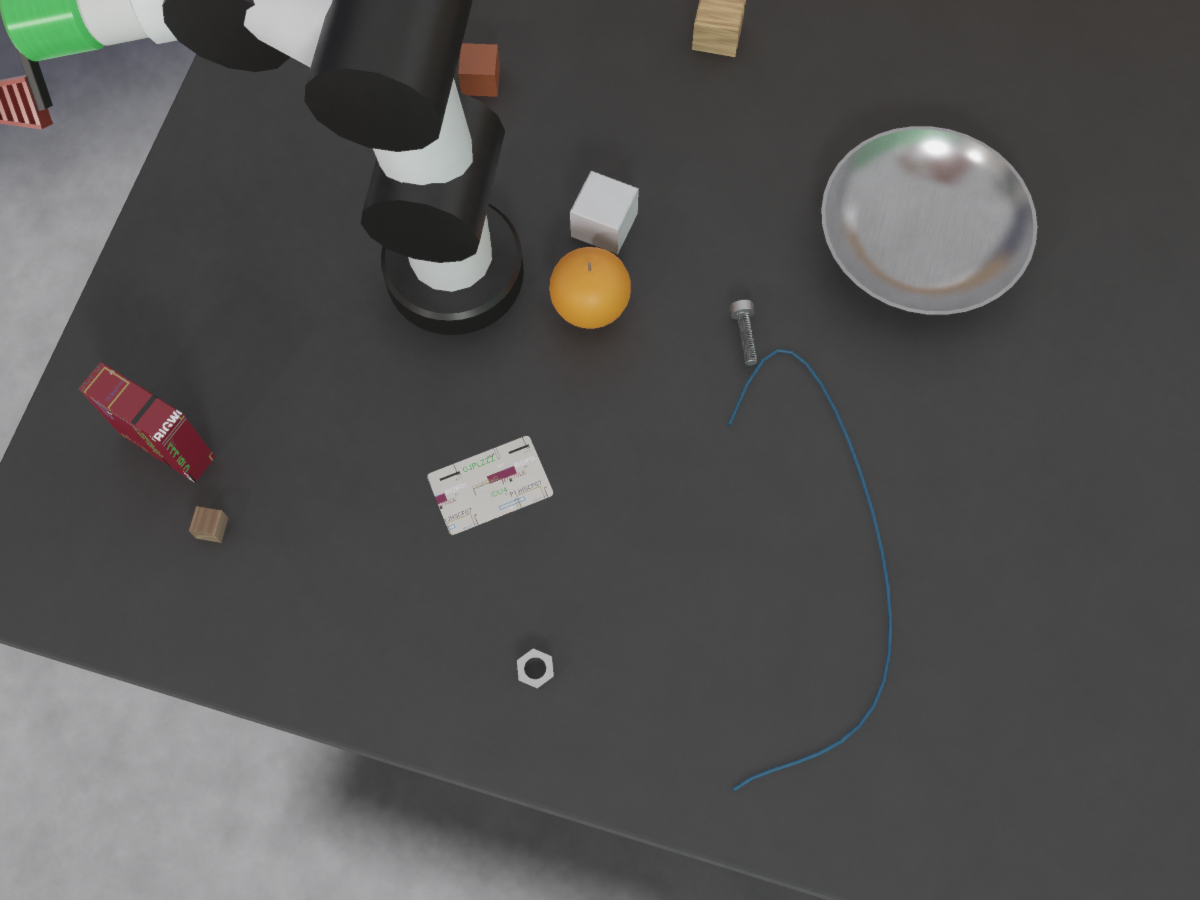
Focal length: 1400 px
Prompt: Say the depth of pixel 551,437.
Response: 110.5 cm

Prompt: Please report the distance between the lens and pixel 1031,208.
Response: 113.8 cm

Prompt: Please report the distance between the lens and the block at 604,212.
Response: 112.7 cm

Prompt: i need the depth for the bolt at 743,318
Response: 112.5 cm

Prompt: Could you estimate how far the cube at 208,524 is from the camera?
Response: 106.0 cm

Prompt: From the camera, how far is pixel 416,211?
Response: 96.9 cm

